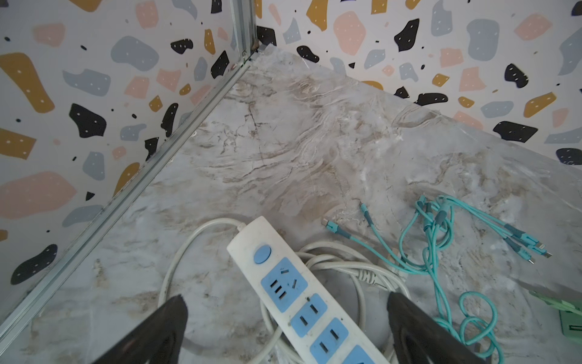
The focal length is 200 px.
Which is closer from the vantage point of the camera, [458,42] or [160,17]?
[160,17]

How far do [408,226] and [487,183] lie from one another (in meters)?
0.17

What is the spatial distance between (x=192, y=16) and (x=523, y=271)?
1.884 ft

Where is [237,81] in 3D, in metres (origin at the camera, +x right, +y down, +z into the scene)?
(-0.090, -0.183, 0.369)

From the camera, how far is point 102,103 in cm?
25.3

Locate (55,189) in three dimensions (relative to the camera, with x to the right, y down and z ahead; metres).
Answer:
(-0.278, 0.000, 0.243)

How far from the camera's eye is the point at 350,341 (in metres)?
0.17

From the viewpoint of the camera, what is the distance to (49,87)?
0.21 m

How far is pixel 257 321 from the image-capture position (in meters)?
0.22

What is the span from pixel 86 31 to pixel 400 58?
0.44m

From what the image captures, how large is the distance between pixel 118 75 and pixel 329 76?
0.33m

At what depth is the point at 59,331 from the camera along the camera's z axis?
0.20 metres

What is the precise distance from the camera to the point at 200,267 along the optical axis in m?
0.24

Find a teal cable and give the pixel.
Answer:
(441, 239)

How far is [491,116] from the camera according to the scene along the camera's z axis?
0.36 metres

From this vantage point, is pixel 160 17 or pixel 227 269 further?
pixel 160 17

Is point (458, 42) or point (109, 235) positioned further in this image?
point (458, 42)

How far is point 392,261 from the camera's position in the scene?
25.2 cm
